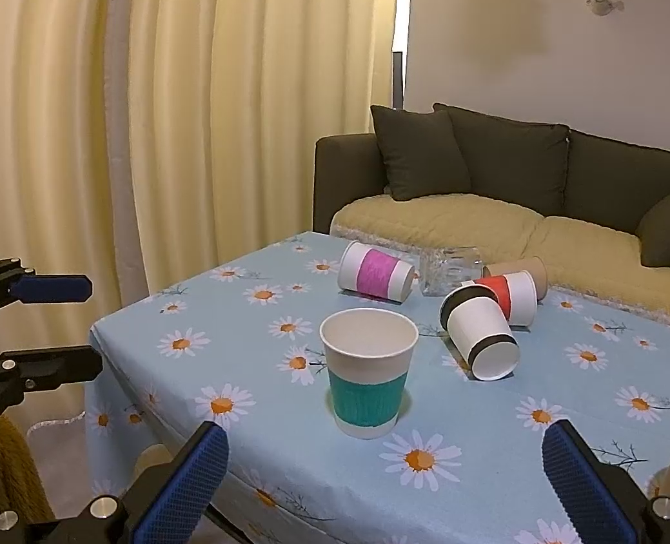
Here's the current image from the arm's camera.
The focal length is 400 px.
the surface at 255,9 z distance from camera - 100.8 cm.
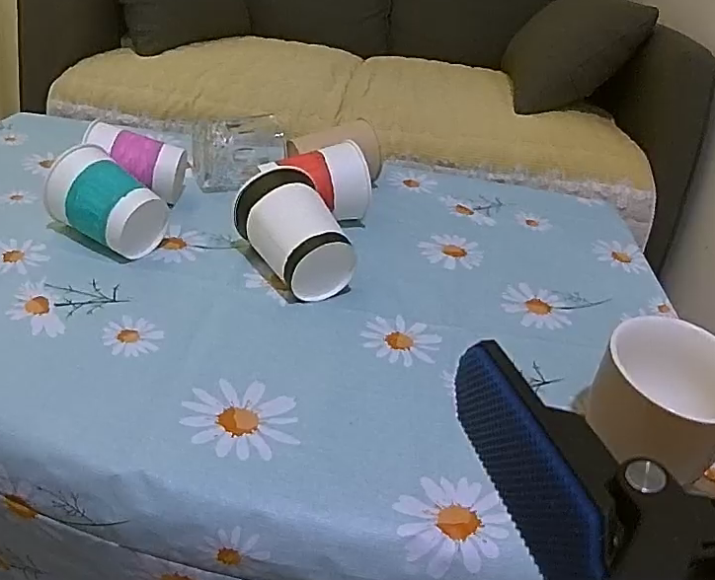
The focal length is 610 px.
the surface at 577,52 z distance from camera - 103.0 cm.
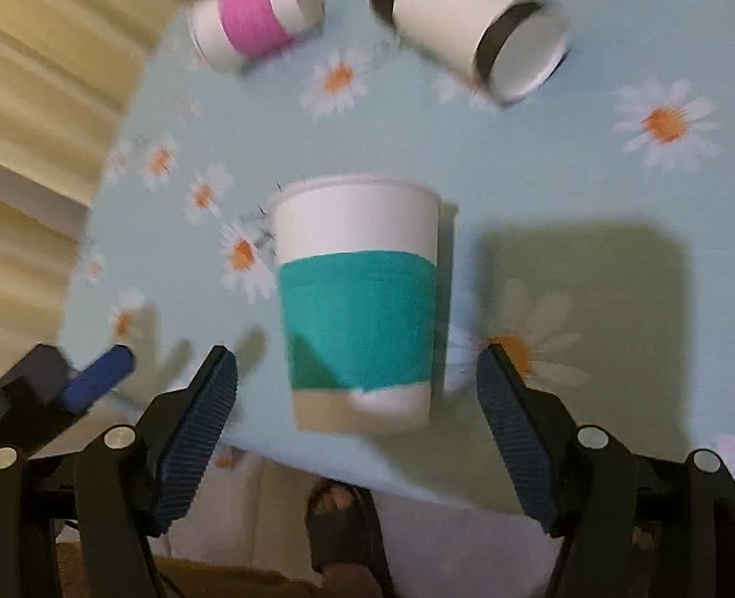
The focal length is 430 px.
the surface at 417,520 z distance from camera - 57.6 cm.
